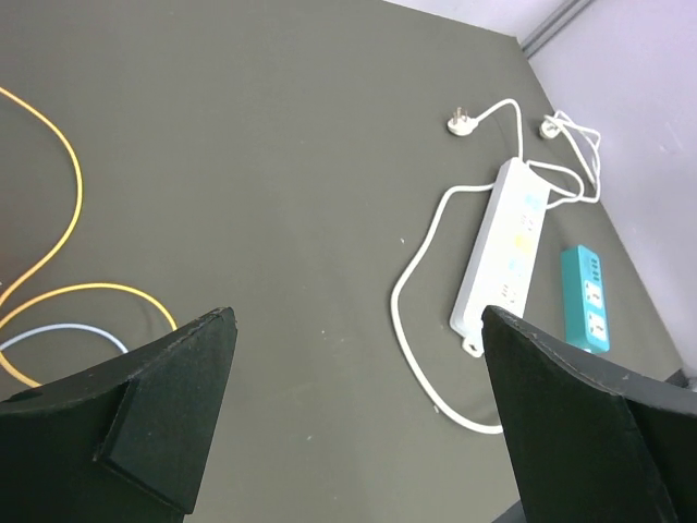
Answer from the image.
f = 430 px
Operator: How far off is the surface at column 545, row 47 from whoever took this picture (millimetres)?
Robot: 883
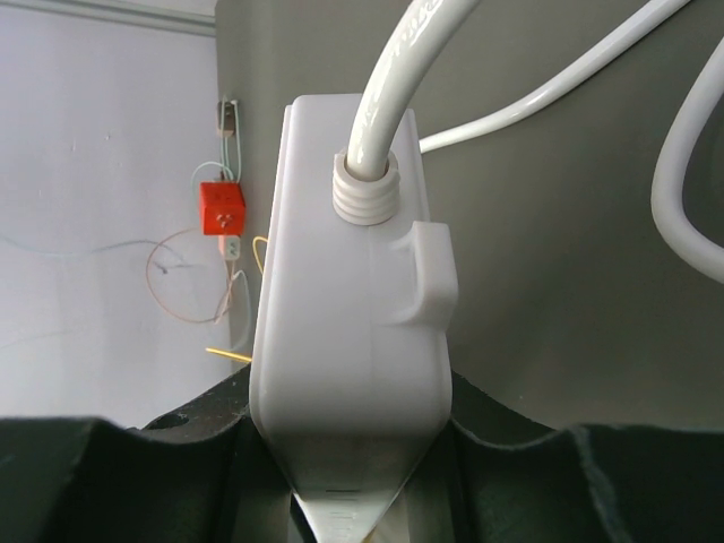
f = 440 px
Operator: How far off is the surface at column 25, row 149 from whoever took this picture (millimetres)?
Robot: 770
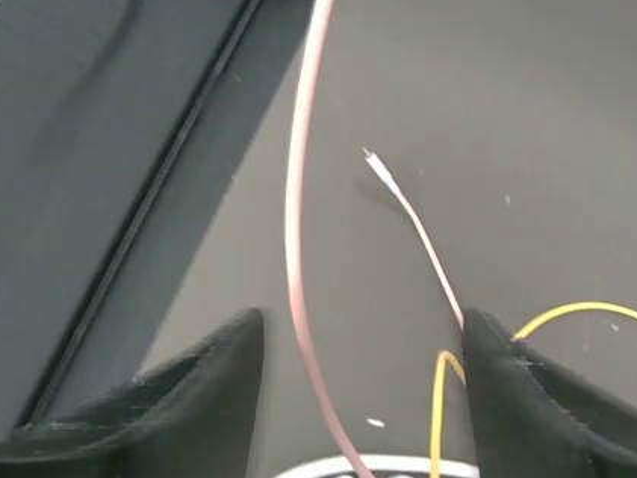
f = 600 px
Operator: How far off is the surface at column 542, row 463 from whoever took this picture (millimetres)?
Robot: 82
